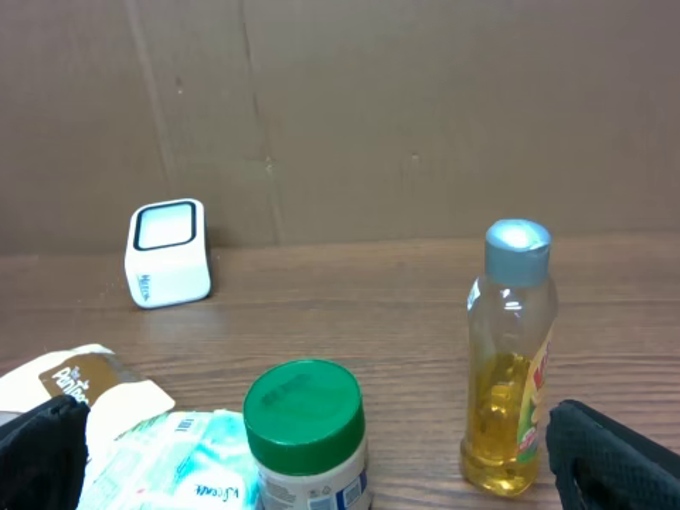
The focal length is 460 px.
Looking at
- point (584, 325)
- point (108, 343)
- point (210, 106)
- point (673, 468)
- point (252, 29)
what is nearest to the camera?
point (673, 468)

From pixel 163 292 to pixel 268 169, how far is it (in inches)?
8.32

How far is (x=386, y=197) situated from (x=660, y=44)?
1.107 ft

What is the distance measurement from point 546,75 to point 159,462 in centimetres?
53.3

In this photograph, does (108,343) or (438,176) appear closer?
(108,343)

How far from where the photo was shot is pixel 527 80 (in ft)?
1.714

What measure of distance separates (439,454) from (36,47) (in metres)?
0.671

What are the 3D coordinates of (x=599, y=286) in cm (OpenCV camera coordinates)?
(26.7, 3.3, 47.6)

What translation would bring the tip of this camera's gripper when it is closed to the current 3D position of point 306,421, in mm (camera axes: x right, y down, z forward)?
(-14, 50, 137)

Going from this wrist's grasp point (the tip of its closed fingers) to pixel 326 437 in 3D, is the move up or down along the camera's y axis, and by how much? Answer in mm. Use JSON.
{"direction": "down", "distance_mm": 54}

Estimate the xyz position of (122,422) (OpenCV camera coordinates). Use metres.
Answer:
(-0.154, 0.119, 0.319)

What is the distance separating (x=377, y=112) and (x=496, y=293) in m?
0.380

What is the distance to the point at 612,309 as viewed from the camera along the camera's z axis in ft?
1.437

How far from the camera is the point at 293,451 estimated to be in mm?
222

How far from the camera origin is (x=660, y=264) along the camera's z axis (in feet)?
1.663

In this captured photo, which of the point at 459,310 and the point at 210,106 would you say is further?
the point at 210,106

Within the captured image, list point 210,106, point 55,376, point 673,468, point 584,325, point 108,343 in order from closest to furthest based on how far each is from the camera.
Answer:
point 673,468, point 55,376, point 584,325, point 108,343, point 210,106

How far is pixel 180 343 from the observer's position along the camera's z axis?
45.2 centimetres

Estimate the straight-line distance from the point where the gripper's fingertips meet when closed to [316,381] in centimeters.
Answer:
16.6

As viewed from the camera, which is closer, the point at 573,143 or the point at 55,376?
the point at 55,376

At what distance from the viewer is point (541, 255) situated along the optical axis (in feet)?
0.727

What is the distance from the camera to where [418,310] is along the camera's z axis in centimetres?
46.6

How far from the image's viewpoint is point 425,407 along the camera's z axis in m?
0.346

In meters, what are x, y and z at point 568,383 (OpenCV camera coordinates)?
(0.176, 0.099, 0.356)

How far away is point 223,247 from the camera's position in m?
0.669

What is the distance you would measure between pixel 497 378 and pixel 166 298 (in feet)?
1.279

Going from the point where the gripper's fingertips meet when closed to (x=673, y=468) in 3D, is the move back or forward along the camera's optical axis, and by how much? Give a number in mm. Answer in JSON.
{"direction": "back", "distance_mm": 28}
